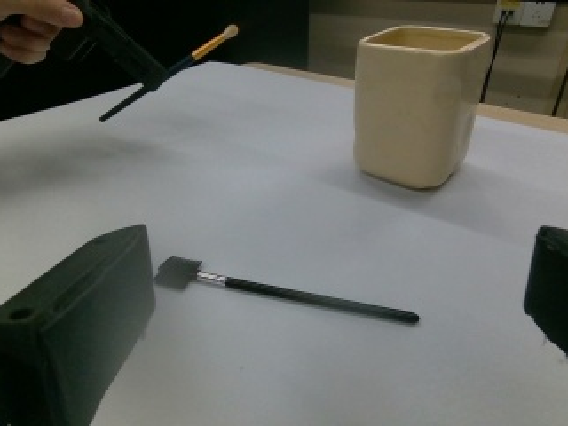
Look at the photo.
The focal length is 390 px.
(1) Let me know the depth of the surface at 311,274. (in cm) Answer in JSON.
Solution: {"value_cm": 25}
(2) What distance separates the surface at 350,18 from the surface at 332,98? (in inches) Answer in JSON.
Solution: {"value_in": 51}
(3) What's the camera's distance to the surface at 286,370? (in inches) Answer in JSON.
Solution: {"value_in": 8}
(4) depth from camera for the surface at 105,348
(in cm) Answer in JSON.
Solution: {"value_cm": 7}
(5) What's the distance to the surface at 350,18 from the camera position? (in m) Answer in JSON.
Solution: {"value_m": 1.60}
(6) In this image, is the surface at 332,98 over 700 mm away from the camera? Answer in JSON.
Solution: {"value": false}
